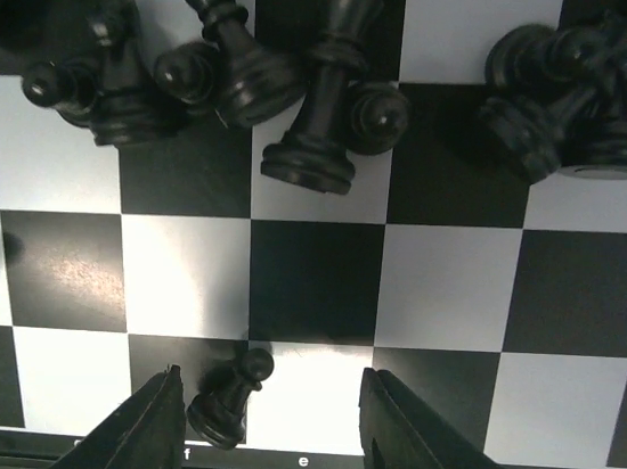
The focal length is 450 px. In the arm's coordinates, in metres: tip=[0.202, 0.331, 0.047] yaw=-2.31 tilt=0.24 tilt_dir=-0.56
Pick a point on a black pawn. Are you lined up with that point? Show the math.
Black pawn: at (216, 412)
Spot straight below the gripper: (274, 356)
Offset right in the picture ~ -0.015 m
Offset up in the picture ~ -0.013 m
Picture right, in the arm's axes = (cos(yaw), sin(yaw)) = (cos(-2.31), sin(-2.31)) = (-0.674, -0.739)
Picture up, in the arm's axes = (-sin(yaw), cos(yaw)) = (0.739, -0.674)
Move = offset right * picture right + offset up * picture up = -0.015 * (-0.674, -0.739) + (-0.013) * (0.739, -0.674) = (0.001, 0.020) m
New position = tip + move = (0.202, 0.331) + (0.001, 0.020) = (0.203, 0.351) m
Distance to move = sqrt(0.001**2 + 0.020**2) = 0.02002 m
Lined up (within 0.02 m)? 0.02002 >= 0.02, so no
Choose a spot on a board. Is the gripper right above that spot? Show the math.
Board: at (470, 281)
Spot straight below the gripper: (274, 356)
Offset right in the picture ~ 0.046 m
Offset up in the picture ~ 0.021 m
Picture right, in the arm's axes = (cos(yaw), sin(yaw)) = (cos(-2.31), sin(-2.31)) = (-0.674, -0.739)
Picture up, in the arm's axes = (-sin(yaw), cos(yaw)) = (0.739, -0.674)
Move = offset right * picture right + offset up * picture up = 0.046 * (-0.674, -0.739) + 0.021 * (0.739, -0.674) = (-0.015, -0.048) m
New position = tip + move = (0.202, 0.331) + (-0.015, -0.048) = (0.187, 0.283) m
Distance to move = sqrt((-0.015)**2 + (-0.048)**2) = 0.050 m
Lined up (within 0.02 m)? 0.050 >= 0.02, so no
